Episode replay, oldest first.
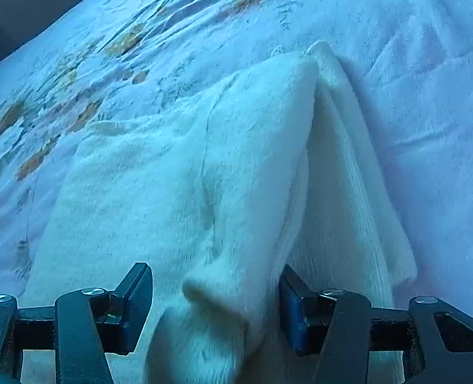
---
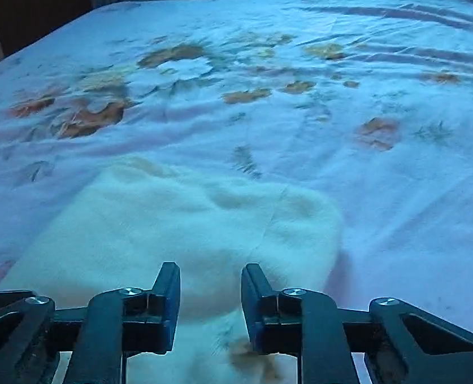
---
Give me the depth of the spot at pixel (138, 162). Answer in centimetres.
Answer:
Its depth is about 35.2 cm.
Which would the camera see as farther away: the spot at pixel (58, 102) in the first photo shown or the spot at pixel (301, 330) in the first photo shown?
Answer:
the spot at pixel (58, 102) in the first photo shown
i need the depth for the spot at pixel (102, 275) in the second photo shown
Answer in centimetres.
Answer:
That's 23.0 cm.
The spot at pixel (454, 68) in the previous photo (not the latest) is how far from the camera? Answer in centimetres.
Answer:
Roughly 20.0 cm.
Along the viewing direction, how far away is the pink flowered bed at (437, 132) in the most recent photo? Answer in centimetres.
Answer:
I'd estimate 39.2 cm.
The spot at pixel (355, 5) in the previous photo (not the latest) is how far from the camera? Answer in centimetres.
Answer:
It's roughly 28.3 cm from the lens.
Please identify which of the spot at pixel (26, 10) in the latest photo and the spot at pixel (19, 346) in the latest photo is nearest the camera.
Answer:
I'd say the spot at pixel (19, 346) in the latest photo.
